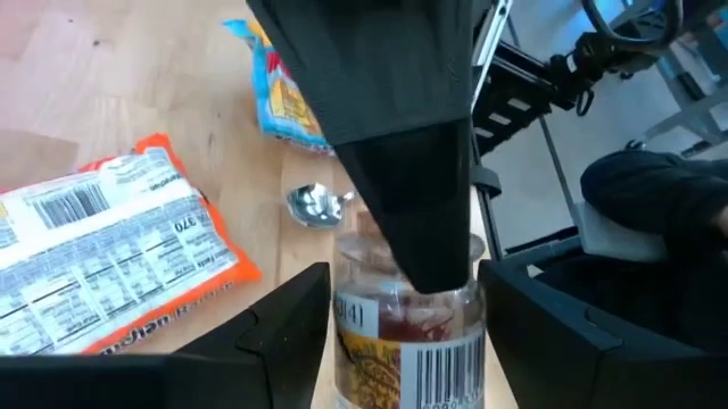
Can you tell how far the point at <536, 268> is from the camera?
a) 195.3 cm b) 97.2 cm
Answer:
b) 97.2 cm
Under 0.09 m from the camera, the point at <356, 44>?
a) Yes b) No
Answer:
a) Yes
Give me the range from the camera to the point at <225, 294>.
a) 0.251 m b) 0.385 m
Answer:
a) 0.251 m
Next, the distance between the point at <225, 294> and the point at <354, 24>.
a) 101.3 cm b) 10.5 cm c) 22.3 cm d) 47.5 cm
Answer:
c) 22.3 cm
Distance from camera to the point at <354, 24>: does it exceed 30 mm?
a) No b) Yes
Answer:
b) Yes
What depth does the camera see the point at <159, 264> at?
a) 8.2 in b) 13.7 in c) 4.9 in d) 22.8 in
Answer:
a) 8.2 in
